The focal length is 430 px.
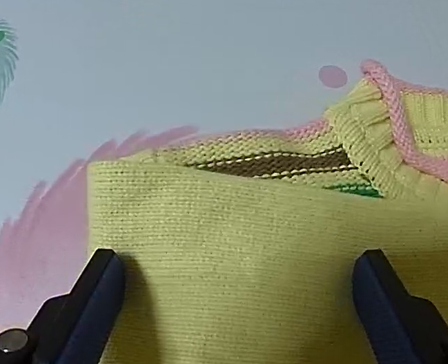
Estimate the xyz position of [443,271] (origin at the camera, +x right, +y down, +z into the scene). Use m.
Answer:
(0.070, 0.029, 0.121)

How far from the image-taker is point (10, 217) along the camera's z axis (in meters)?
0.145

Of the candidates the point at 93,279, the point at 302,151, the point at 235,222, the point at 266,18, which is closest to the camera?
the point at 93,279

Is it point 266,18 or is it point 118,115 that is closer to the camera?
point 118,115

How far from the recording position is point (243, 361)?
0.353 feet

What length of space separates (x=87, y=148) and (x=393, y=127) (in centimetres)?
11.6

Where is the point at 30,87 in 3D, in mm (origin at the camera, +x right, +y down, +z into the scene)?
(-87, -41, 172)

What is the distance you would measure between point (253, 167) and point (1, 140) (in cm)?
10.5

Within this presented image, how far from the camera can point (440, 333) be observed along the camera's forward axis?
0.254ft

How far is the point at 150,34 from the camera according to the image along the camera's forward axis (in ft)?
0.612

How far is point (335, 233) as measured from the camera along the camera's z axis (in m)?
0.125

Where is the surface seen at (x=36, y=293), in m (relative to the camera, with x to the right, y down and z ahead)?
(-0.064, 0.039, 0.133)

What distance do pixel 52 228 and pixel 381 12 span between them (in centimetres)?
18.5

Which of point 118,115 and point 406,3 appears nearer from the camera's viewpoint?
point 118,115

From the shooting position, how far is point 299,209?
127 mm

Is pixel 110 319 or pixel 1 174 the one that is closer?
pixel 110 319

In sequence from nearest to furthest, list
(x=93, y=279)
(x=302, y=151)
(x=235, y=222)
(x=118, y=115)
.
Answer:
1. (x=93, y=279)
2. (x=235, y=222)
3. (x=302, y=151)
4. (x=118, y=115)

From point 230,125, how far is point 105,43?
74mm

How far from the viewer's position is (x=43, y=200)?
148 mm

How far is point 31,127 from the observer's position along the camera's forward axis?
6.42 inches

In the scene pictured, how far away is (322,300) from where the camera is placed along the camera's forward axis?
115 millimetres

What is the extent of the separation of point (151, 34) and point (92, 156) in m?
0.068

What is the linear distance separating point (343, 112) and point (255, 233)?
5.7cm
